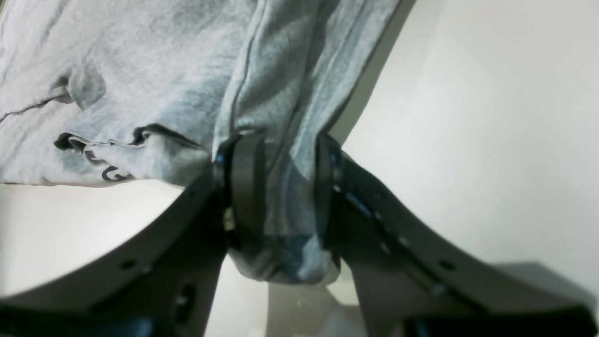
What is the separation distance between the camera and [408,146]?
0.315 ft

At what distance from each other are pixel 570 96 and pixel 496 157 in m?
0.03

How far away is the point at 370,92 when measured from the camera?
10.3cm

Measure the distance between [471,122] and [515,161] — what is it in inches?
0.69

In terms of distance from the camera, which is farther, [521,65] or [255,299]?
[255,299]

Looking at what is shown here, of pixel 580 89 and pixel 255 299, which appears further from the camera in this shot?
pixel 255 299

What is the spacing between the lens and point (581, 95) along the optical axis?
0.08 meters

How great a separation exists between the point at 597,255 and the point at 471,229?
3.0 cm

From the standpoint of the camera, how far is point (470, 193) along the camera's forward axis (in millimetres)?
86

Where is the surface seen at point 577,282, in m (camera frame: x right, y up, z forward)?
(0.077, -0.032, 0.073)

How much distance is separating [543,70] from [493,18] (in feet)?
0.08

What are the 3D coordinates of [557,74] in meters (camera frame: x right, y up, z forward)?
(0.078, 0.028, 0.080)

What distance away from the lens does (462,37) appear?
9.3 centimetres

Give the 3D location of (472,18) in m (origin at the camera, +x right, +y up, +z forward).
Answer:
(0.060, 0.052, 0.092)

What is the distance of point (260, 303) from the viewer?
11.5 centimetres

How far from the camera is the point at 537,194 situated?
79mm

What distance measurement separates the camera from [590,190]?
73 mm

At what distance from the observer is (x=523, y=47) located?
3.33 inches

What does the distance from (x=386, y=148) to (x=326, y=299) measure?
6.1cm

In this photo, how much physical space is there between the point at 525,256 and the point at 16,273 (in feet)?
1.05

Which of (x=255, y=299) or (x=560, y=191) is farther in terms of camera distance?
(x=255, y=299)
